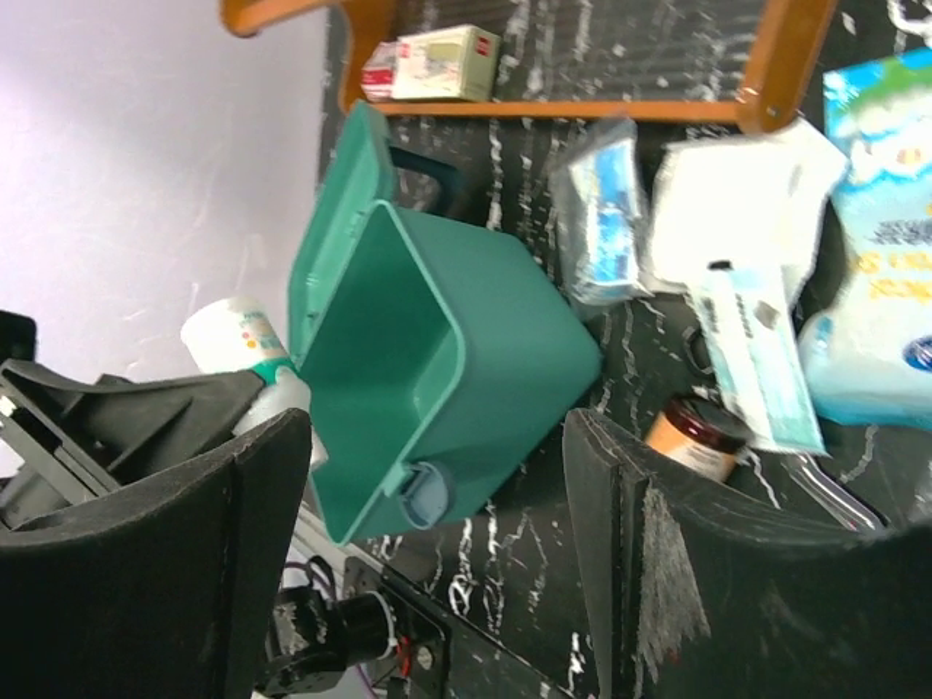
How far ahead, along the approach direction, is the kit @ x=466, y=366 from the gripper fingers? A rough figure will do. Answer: 11cm.
